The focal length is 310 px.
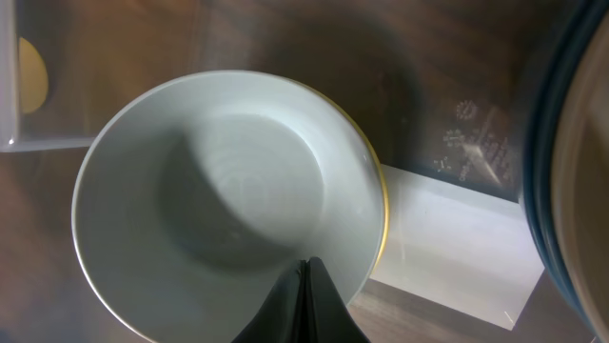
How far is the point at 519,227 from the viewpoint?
6.40 inches

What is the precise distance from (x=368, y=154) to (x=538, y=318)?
148 mm

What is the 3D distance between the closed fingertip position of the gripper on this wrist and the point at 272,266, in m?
0.057

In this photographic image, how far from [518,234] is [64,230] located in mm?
338

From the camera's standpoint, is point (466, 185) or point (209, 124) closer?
point (209, 124)

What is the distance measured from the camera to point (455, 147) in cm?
16.2

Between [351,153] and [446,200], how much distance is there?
0.079 m

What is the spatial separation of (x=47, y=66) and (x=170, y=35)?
0.112 metres

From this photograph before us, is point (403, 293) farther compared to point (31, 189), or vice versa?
point (31, 189)

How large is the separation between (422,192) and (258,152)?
96mm

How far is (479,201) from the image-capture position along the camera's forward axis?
0.165 meters

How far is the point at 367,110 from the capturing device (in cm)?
17.0

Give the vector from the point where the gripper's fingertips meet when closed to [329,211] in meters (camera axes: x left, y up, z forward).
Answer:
(-0.013, 0.016, 0.047)

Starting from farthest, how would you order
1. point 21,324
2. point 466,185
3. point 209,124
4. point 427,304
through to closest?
1. point 21,324
2. point 427,304
3. point 466,185
4. point 209,124

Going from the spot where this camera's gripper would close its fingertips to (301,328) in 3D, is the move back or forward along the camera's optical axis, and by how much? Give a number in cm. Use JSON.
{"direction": "back", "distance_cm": 3.5}

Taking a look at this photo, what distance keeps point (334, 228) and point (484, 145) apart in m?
0.090

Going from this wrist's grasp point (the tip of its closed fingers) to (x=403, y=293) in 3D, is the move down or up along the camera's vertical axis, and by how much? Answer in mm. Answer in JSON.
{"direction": "down", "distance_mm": 42}

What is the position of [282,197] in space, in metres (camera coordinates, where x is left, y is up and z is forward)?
(0.009, -0.013, 0.145)

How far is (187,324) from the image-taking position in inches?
5.02

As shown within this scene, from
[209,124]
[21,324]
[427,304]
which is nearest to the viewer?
[209,124]

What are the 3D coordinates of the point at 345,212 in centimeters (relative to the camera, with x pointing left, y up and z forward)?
(-1.9, -1.9, 13.5)

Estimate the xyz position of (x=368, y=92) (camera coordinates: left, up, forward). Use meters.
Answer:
(-0.036, 0.042, 0.168)

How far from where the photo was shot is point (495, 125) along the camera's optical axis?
0.154 meters

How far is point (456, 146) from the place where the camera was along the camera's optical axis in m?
0.162

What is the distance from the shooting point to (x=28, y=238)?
283mm

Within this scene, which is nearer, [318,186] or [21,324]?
[318,186]

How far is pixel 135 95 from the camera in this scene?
0.212m
